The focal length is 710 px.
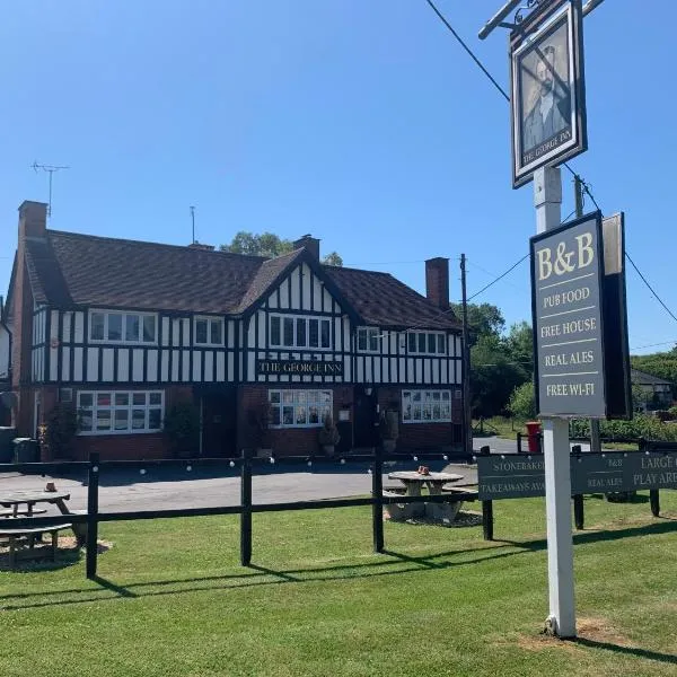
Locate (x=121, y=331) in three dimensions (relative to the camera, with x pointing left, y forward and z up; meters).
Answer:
(7.70, 25.30, 0.26)

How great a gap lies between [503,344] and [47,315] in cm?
5015

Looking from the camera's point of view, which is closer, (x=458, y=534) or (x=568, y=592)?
(x=568, y=592)

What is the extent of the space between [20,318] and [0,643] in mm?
24396

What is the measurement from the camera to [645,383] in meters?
58.1

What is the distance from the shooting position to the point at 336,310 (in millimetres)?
29938

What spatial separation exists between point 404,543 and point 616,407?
5.37m

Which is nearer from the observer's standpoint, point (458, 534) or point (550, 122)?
point (550, 122)

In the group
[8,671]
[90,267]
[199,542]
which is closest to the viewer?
[8,671]

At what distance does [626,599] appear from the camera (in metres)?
6.16

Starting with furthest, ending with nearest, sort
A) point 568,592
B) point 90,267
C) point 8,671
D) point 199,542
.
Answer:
point 90,267, point 199,542, point 568,592, point 8,671

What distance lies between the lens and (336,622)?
550 cm

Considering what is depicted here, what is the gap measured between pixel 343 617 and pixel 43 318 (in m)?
21.6

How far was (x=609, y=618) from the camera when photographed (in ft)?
18.4

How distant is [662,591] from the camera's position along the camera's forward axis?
6.41m

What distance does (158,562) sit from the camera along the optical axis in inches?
337

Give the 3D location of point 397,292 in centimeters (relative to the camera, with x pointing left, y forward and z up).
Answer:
(-295, 3553, 228)

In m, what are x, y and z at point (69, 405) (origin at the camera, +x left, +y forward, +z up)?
(8.90, 23.59, -2.22)

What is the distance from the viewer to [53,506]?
13.5 meters

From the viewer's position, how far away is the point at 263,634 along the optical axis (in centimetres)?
518

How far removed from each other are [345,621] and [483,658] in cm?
124

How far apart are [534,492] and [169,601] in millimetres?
5411

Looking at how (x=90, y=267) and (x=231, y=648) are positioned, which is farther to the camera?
(x=90, y=267)
